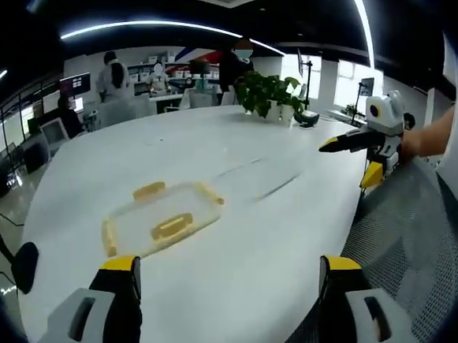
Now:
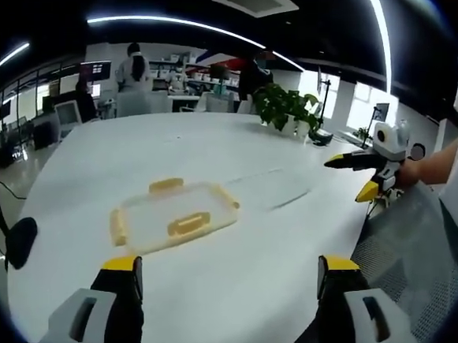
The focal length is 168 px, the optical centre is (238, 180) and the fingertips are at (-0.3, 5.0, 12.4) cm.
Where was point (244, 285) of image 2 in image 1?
[234, 282]
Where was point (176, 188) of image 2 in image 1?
[160, 191]
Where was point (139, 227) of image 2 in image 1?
[127, 235]
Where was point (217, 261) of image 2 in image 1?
[205, 259]
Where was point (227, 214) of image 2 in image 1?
[211, 212]
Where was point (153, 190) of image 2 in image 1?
[137, 197]
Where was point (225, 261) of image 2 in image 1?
[212, 259]
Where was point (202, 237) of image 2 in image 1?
[189, 237]
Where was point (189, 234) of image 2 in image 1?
[174, 236]
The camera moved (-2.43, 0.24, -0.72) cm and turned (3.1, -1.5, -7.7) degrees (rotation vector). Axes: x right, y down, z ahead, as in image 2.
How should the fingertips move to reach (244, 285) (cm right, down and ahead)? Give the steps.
In image 1: (234, 282)
Lens distortion: too large to triangulate
Depth ~ 16.3 cm
Right of the camera ~ 0.7 cm
Down from the camera ~ 12.0 cm
From the fingertips = (right, down, depth) - fingertips = (0.7, 12.0, 16.3) - (-0.3, 5.0, 12.4) = (1.0, 7.0, 3.9) cm
Between the fingers? no
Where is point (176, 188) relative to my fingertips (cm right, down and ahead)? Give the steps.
In image 1: (160, 191)
Lens distortion: too large to triangulate
Depth ~ 28.2 cm
Right of the camera ~ -10.9 cm
Down from the camera ~ 1.4 cm
From the fingertips = (right, down, depth) - fingertips = (-10.9, 1.4, 28.2) - (-0.3, 5.0, 12.4) = (-10.6, -3.6, 15.8) cm
Between the fingers? no
